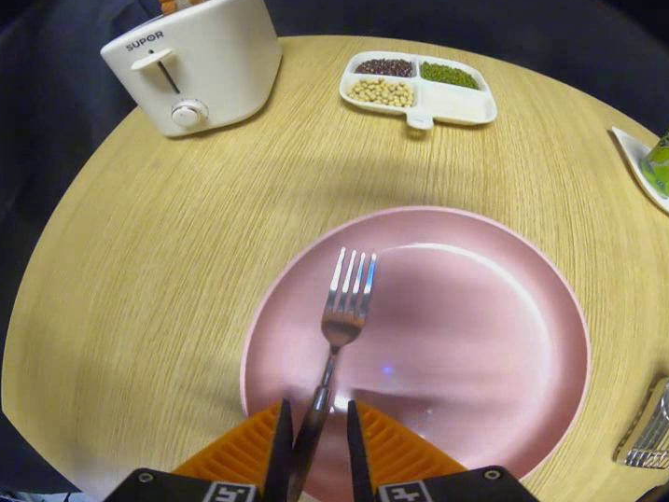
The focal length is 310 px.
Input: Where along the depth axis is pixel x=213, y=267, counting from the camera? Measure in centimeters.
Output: Approx. 21.0 cm
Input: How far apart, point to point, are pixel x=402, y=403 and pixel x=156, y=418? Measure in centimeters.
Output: Approx. 17.1 cm
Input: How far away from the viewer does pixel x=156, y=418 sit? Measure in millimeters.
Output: Approx. 158 mm
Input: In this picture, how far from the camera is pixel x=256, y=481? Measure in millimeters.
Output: Approx. 65 mm
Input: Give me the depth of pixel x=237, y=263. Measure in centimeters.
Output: Approx. 20.9 cm
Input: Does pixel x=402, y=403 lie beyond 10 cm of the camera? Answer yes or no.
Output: Yes
